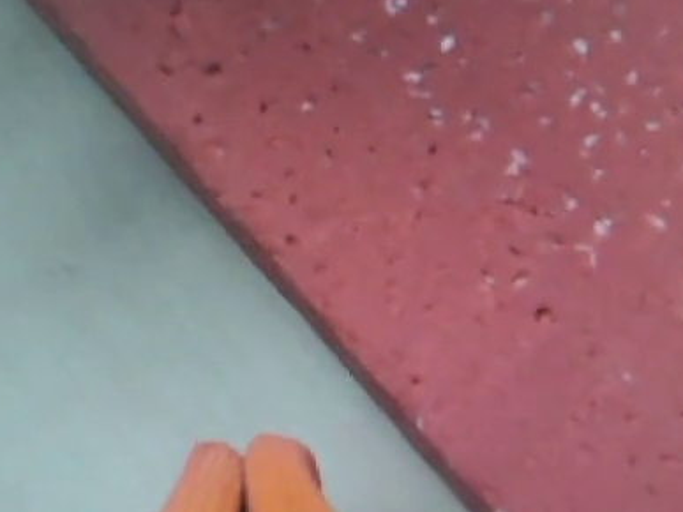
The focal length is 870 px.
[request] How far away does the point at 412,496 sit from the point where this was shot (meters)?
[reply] 0.172 meters.
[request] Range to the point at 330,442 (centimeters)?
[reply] 17.0 centimeters.
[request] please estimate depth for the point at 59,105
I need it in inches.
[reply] 6.5 inches.
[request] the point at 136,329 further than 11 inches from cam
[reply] Nope.
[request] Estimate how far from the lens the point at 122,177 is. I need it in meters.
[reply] 0.166 meters.
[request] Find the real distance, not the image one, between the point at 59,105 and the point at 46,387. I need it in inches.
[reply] 2.1 inches.
